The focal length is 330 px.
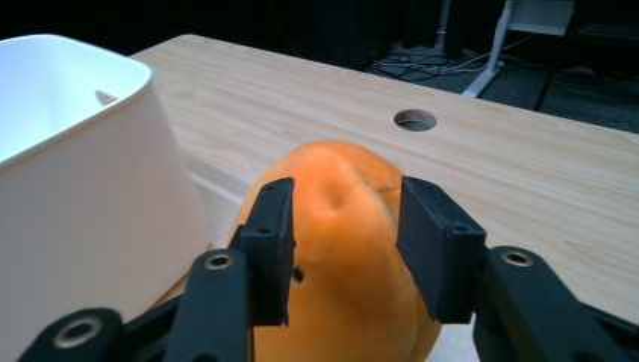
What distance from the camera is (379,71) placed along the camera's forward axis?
74.86 inches

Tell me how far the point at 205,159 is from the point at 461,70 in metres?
1.866

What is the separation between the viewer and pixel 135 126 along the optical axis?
17.1 cm

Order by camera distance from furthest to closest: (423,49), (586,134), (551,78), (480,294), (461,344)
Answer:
(423,49), (551,78), (586,134), (461,344), (480,294)

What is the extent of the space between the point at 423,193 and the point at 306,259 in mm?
48

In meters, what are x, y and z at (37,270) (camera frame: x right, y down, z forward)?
(-0.135, 0.043, 0.157)

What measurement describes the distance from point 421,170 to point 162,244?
0.787 ft

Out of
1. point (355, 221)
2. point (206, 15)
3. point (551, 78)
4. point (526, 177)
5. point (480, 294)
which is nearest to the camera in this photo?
point (480, 294)

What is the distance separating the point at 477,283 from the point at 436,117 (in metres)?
0.357

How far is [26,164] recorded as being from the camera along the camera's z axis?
13.6 centimetres

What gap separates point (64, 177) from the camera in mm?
150

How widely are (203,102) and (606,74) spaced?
2.100 meters

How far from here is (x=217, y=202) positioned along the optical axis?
1.035 feet

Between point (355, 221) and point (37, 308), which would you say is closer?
point (355, 221)

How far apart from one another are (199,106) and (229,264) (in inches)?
17.06

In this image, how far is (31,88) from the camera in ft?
0.858

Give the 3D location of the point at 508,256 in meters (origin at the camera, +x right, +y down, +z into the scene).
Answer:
(0.039, 0.016, 0.068)

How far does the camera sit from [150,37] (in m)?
1.468

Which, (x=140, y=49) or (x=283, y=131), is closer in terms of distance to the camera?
(x=283, y=131)

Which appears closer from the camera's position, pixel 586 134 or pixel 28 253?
pixel 28 253

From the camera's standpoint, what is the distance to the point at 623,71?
1674 millimetres

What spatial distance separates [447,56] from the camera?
2.005 m

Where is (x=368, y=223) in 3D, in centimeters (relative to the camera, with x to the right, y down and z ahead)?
(1.6, 1.4, 11.0)
